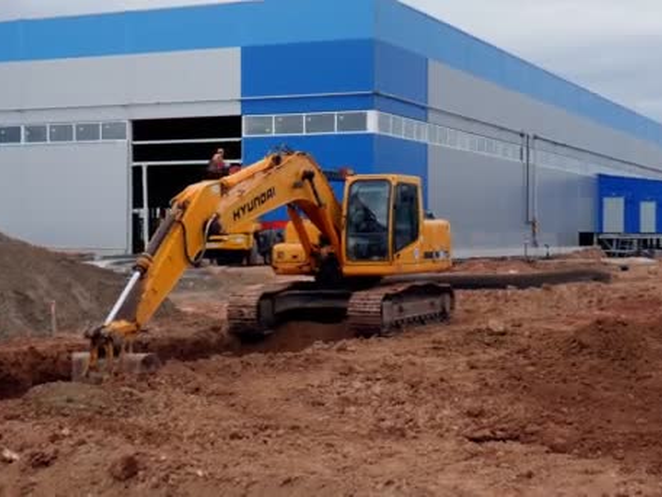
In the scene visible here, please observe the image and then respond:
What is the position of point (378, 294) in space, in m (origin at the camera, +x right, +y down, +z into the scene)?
(0.69, 0.67, 15.56)

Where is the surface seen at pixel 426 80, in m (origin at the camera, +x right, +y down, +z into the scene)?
(3.39, -5.98, 37.99)

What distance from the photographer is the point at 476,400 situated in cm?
1055

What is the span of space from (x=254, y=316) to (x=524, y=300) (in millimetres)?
8495

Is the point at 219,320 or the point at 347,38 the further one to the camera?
the point at 347,38

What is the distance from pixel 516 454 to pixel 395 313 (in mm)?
7500

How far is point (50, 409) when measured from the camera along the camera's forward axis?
9.50m

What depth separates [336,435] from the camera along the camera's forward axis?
923 cm

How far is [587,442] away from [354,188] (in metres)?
8.03

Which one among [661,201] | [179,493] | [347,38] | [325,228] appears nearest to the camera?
[179,493]

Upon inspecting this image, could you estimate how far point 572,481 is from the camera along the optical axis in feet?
24.8

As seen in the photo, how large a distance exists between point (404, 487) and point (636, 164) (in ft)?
208

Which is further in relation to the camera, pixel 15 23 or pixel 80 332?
pixel 15 23

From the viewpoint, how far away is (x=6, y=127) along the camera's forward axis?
39397mm

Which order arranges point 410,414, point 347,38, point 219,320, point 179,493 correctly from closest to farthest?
point 179,493, point 410,414, point 219,320, point 347,38

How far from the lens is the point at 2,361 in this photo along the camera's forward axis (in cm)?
1256

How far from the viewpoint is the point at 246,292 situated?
1619cm

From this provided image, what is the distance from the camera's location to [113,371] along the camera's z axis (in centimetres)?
1050

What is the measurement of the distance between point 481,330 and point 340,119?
20.0 m

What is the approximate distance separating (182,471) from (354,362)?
5.34 metres

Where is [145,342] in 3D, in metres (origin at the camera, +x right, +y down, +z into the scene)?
(-2.69, 1.36, 15.59)

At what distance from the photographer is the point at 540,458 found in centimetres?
832

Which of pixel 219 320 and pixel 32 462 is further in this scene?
pixel 219 320
